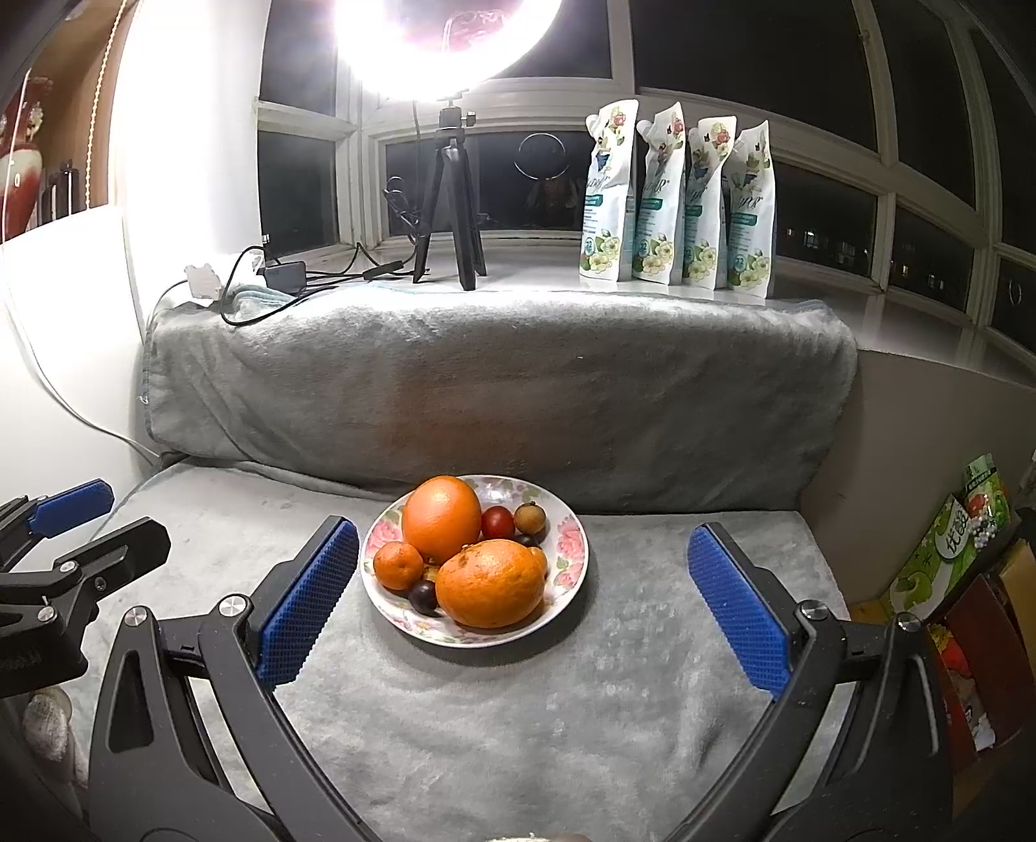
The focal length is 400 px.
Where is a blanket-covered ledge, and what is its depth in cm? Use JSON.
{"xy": [498, 383], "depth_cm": 32.4}
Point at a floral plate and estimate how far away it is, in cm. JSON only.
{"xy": [570, 564], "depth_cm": 28.8}
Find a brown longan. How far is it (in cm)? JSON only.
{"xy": [531, 519], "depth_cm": 31.8}
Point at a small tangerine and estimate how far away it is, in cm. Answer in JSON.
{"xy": [397, 565], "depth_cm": 26.0}
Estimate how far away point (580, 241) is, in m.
0.98
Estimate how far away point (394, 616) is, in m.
0.24
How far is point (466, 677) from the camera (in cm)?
22.5
